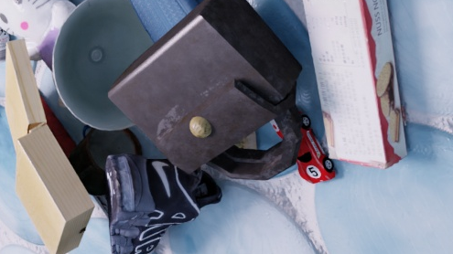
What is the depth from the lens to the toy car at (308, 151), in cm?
95.4
